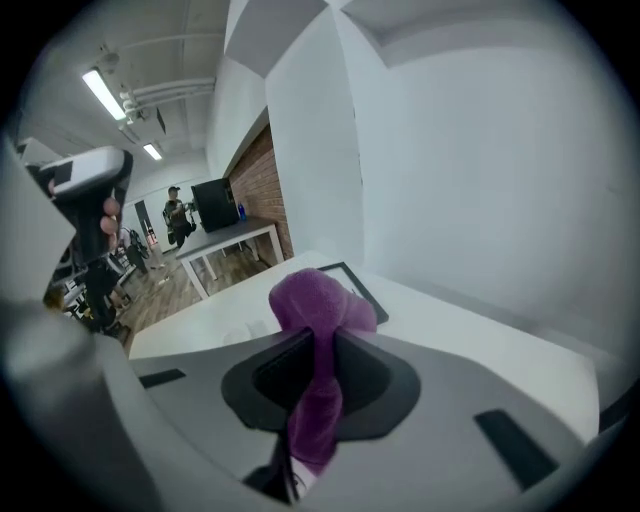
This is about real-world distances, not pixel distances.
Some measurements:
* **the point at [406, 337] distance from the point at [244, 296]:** 0.350m
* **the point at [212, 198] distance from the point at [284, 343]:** 1.740m
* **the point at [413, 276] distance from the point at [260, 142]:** 1.299m
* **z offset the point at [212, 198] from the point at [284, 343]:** 1.202m
